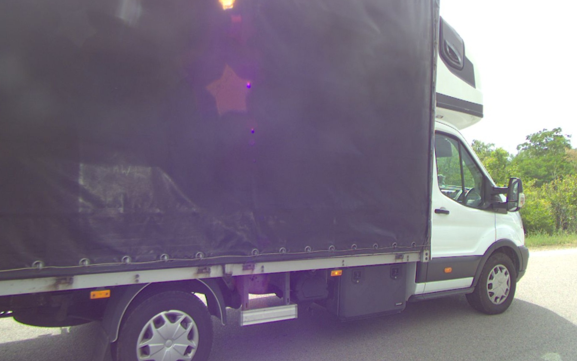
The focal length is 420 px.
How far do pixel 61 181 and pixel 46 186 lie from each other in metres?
0.08

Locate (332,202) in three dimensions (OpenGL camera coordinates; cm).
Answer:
(35, -17, -346)

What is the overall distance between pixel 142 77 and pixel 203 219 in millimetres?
947

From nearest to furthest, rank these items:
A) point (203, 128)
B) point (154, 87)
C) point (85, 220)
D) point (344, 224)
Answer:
point (85, 220)
point (154, 87)
point (203, 128)
point (344, 224)

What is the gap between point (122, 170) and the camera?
250cm

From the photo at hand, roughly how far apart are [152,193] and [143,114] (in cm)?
48

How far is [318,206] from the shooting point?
3.35 m

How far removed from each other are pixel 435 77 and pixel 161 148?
296 centimetres

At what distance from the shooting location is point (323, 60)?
128 inches

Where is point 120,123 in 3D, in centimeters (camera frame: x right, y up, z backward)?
(-101, 33, -248)

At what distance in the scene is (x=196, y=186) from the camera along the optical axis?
2.75 metres

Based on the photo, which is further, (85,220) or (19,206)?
(85,220)

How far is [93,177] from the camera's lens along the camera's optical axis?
2.36m

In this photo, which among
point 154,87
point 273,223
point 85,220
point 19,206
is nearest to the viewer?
point 19,206

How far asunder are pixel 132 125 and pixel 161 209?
0.53 meters

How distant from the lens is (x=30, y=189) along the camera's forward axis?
2.17m

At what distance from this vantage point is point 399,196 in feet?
13.6

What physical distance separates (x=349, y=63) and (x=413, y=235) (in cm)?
179

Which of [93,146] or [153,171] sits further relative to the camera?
[153,171]

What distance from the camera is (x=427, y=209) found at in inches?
172

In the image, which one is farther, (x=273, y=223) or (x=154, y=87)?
(x=273, y=223)

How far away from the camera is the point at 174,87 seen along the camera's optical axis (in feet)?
8.80

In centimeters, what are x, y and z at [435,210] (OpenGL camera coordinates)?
(149, -30, -444)
